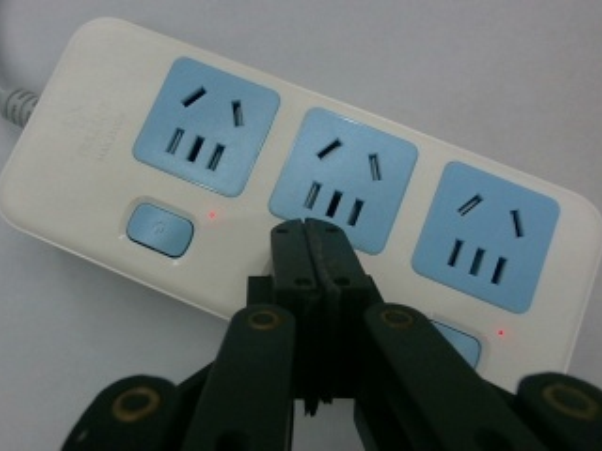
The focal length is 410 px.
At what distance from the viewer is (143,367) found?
13.2cm

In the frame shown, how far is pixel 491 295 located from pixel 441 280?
0.047 ft

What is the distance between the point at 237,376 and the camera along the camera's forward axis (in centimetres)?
5.7

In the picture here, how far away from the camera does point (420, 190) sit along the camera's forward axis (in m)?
0.12

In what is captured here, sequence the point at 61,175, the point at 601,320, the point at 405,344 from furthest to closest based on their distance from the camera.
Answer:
the point at 601,320 → the point at 61,175 → the point at 405,344

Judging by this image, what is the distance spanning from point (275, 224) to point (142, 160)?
4.2 cm

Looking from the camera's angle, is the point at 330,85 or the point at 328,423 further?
the point at 330,85

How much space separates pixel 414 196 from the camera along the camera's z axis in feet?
0.38

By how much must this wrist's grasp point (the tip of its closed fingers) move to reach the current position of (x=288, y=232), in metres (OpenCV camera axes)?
(-0.004, -0.006, -0.014)

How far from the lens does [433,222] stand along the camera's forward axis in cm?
11.6

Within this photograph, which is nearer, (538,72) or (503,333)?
(503,333)

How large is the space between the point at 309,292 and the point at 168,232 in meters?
0.05

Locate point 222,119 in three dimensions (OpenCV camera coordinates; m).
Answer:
(-0.023, -0.031, 0.117)

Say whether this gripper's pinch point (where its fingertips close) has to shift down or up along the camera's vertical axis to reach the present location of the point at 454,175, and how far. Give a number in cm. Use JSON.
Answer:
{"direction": "up", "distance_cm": 2.2}

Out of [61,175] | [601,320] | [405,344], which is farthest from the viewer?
[601,320]

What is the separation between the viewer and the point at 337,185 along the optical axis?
4.56 inches

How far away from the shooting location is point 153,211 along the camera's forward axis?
0.11 meters

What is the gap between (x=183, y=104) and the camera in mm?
117

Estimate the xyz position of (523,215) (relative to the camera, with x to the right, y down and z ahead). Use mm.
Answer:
(62, -3, 118)

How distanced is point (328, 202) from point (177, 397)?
7.1cm

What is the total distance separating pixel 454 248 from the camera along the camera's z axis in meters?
0.12

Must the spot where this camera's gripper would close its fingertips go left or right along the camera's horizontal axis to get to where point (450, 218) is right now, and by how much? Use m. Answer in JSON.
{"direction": "right", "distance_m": 0.040}

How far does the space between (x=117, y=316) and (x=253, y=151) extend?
73 millimetres

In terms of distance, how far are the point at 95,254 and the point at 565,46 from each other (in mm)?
181

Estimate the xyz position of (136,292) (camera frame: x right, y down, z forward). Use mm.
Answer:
(-56, 23, 135)

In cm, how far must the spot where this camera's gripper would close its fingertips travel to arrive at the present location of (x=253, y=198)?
2.1
